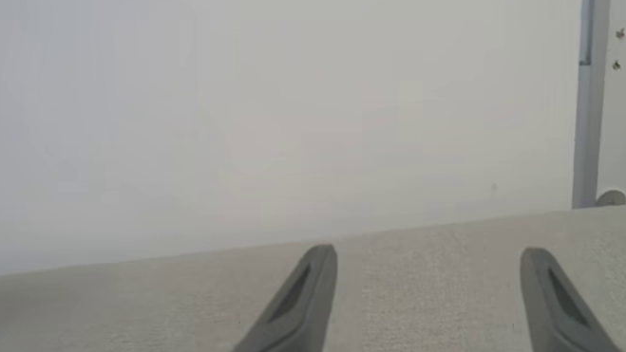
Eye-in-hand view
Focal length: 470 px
### What's the distance to the spot at pixel 454,261 from the camera position? Answer in a sentence.
In camera coordinates, the spot at pixel 454,261 has a depth of 0.36m.

### How far do you reckon the spot at pixel 625,274 is from the spot at pixel 441,157? Answer in a sentence.
The actual distance between the spot at pixel 625,274 and the spot at pixel 441,157 is close to 0.28m.

### please estimate depth for the spot at pixel 61,217
Answer in a sentence.
From the lens, the spot at pixel 61,217 is about 0.66m away.

### How far off is the spot at pixel 247,36 from whoever took this picture? Answer in a sentence.
From the viewpoint of this photo, the spot at pixel 247,36 is 0.53m away.

### How far away does the spot at pixel 296,185 sit from the point where this was shot? Answer in a sentence.
The camera sees the spot at pixel 296,185 at a depth of 0.60m.

